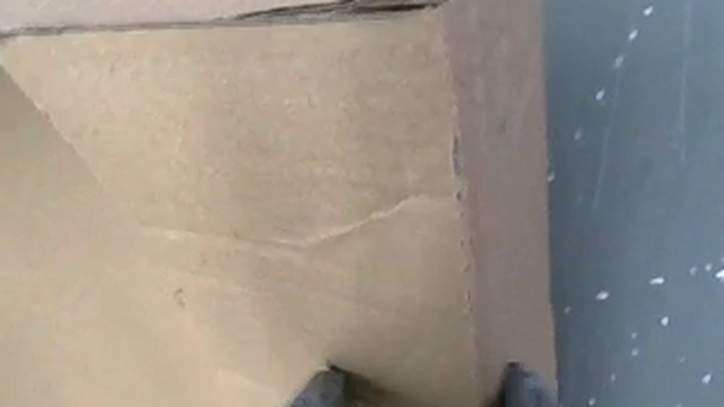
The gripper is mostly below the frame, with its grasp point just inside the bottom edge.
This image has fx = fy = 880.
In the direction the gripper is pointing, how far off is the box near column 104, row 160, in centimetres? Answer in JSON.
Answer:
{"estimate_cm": 1.7}
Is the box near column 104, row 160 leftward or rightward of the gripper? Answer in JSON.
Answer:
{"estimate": "left"}
